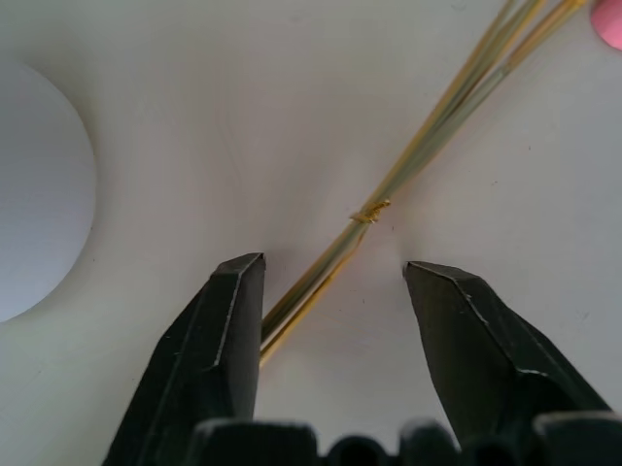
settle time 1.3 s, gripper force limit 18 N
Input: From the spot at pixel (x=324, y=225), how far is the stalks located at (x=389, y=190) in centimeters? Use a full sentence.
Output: Measured in 3D, the distance from the spot at pixel (x=324, y=225) to the stalks located at (x=389, y=190) is 2.1 centimetres.
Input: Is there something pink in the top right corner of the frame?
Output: Yes, part of a pink object shows in the top right corner.
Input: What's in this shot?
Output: A tied bundle of thin yellowish stalks lies on a pale surface by a dark two-jaw gripper, with a white round object on the left and a bit of something pink at the top right.
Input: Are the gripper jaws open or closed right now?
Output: Open
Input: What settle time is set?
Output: The settle time is set to 1.3 s.
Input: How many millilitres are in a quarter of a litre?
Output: A quarter of a litre is 250 millilitres.
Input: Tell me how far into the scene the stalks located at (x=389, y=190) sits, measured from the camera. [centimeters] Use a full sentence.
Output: The depth of the stalks located at (x=389, y=190) is 10.9 centimetres.
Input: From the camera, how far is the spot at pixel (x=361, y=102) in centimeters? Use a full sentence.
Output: From the viewpoint of this photo, the spot at pixel (x=361, y=102) is 11.2 centimetres away.
